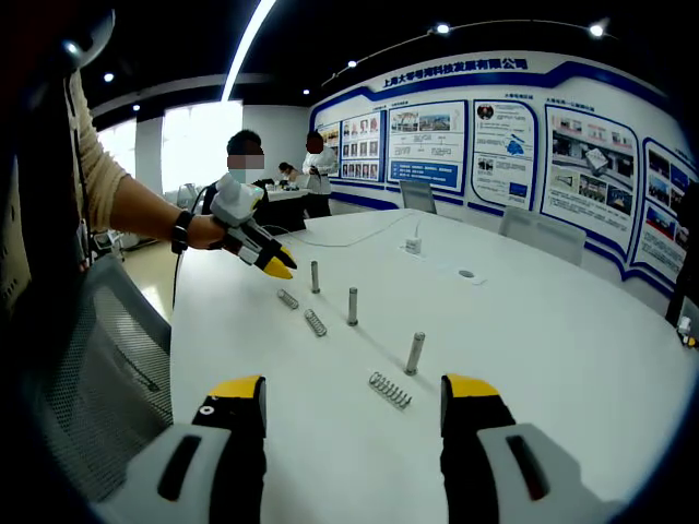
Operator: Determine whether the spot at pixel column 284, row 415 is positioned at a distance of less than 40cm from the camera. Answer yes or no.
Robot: yes
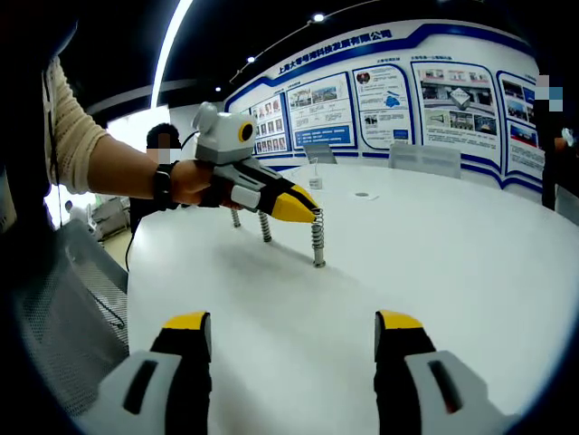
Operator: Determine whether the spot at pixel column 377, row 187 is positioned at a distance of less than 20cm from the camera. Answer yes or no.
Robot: no
